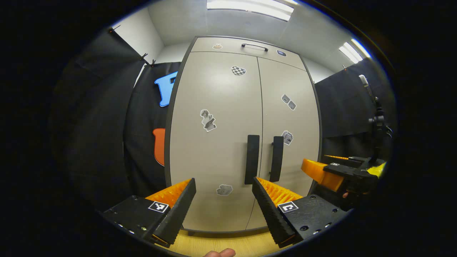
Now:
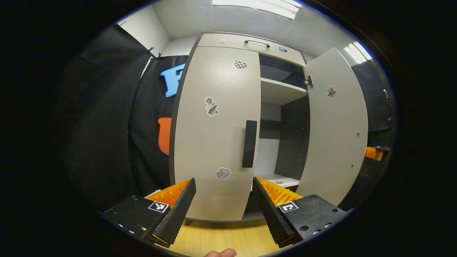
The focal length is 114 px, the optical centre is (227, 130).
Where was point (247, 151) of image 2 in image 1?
[250, 168]
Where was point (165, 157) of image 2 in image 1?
[161, 168]
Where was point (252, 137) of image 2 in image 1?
[255, 153]
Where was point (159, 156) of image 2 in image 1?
[155, 167]
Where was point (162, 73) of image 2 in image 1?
[156, 81]
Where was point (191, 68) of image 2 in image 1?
[185, 76]
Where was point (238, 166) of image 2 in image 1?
[240, 183]
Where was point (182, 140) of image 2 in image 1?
[178, 157]
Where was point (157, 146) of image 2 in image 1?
[153, 158]
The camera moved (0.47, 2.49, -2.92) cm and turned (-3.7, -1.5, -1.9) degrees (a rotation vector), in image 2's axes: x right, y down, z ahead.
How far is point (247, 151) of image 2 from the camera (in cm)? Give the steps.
Same point in image 1: (250, 168)
Lens distortion: too large to triangulate
Depth ≈ 28.7 cm
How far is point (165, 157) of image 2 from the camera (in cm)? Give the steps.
Same point in image 1: (161, 168)
Lens distortion: too large to triangulate
Depth ≈ 65.6 cm
